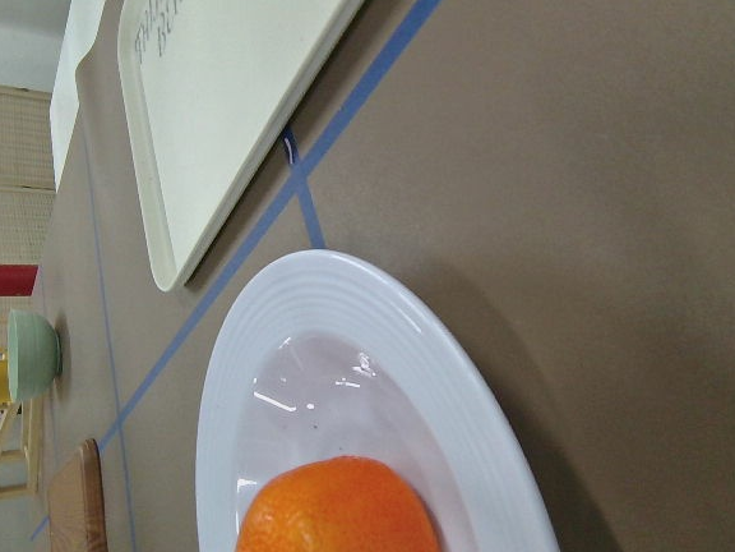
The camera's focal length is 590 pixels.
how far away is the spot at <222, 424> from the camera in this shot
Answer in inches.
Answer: 11.0 in
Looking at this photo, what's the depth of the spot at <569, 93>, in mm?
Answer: 164 mm
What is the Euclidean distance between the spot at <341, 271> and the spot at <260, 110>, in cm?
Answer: 15.6 cm
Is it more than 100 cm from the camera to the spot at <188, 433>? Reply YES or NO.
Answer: NO
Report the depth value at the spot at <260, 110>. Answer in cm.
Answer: 31.3 cm
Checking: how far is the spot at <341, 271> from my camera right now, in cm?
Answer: 19.2 cm
